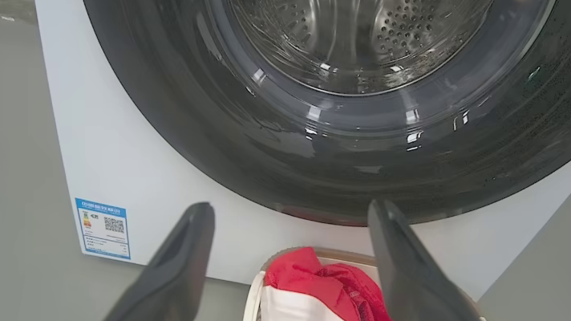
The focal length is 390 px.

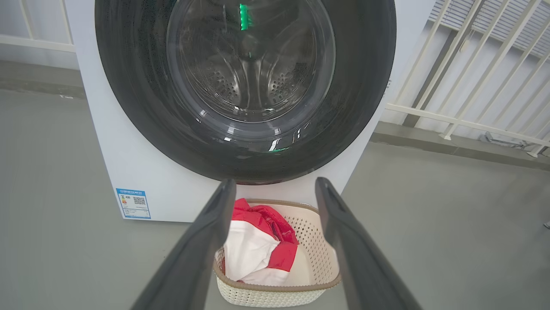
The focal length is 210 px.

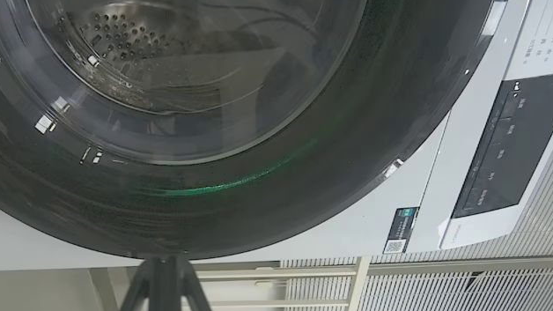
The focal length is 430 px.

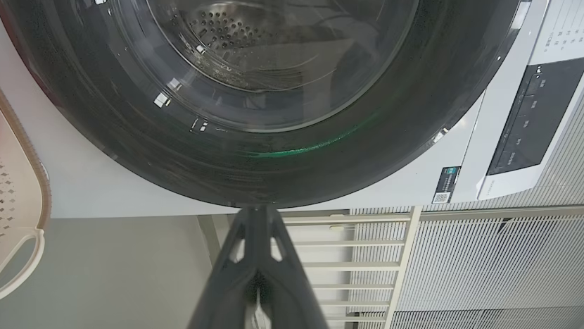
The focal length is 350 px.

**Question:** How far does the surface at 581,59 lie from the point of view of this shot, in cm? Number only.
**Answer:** 40.8

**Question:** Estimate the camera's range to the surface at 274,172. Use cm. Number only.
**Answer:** 43.8

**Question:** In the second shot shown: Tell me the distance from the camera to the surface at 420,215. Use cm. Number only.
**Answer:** 94.6

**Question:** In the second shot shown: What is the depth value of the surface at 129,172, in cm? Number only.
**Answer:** 48.6

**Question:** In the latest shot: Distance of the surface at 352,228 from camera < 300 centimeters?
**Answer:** yep

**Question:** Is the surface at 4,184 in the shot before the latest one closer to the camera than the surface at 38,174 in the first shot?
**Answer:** yep

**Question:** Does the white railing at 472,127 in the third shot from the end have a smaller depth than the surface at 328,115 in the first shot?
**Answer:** nope

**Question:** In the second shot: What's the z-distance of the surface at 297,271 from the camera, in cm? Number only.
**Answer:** 56.7

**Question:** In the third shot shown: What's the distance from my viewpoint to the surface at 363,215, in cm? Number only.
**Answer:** 50.8

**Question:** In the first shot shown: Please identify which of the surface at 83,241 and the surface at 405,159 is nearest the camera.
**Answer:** surface at 405,159

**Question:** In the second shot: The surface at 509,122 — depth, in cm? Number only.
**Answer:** 149.9

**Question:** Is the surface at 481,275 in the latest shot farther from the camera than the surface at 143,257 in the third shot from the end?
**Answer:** yep

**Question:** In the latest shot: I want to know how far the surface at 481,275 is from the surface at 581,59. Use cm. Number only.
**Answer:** 189.1

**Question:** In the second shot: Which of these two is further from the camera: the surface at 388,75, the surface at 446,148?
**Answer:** surface at 446,148

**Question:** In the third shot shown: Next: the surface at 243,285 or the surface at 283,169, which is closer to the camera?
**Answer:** surface at 283,169

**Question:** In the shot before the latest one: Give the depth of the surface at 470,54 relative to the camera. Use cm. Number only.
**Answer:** 35.3

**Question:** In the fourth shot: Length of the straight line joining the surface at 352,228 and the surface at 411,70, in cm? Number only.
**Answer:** 152.1

